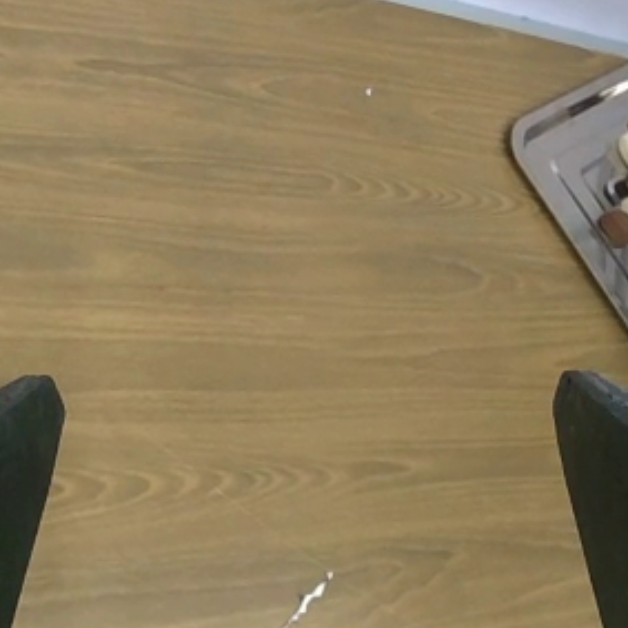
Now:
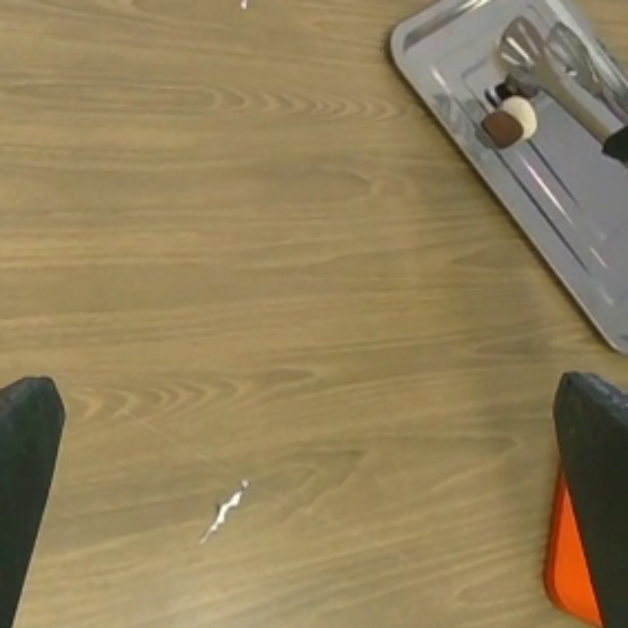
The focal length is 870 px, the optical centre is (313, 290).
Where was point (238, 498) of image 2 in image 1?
[322, 589]
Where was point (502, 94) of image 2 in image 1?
[621, 192]
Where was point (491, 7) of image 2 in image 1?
[616, 103]
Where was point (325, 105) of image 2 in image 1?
[440, 195]
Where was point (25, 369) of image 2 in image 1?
[128, 441]
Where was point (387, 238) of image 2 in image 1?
[492, 334]
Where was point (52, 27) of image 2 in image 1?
[184, 107]
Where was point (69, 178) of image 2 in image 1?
[187, 255]
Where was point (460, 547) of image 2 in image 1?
out of view
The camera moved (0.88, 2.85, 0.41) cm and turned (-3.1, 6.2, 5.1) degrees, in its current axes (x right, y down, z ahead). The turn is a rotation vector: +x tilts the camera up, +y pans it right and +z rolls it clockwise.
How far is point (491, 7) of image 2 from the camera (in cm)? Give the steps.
In image 1: (616, 103)
Lens distortion: small
Corrected for the turn = (616, 103) rotated by (3.1, -6.2, -5.1) degrees = (498, 38)
Parallax in y = 38 − 7 = 31 px
Pixels from centre = 38 − 290 = -252 px
Depth = (focal length × move down − pixels from centre × move ahead) / parallax = (870 × 2.85 − (-252) × 0.41) / 31 = (2479.5 − (-103.32)) / 31 = 2582.82 / 31 = 83.3 cm
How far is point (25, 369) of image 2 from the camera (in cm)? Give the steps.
In image 1: (128, 441)
Lens distortion: small
Corrected for the turn = (128, 441) rotated by (3.1, -6.2, -5.1) degrees = (42, 417)
Parallax in y = 417 − 369 = 48 px
Pixels from centre = 417 − 290 = 127 px
Depth = (focal length × move down − pixels from centre × move ahead) / parallax = (870 × 2.85 − 127 × 0.41) / 48 = (2479.5 − 52.07) / 48 = 2427.43 / 48 = 50.6 cm
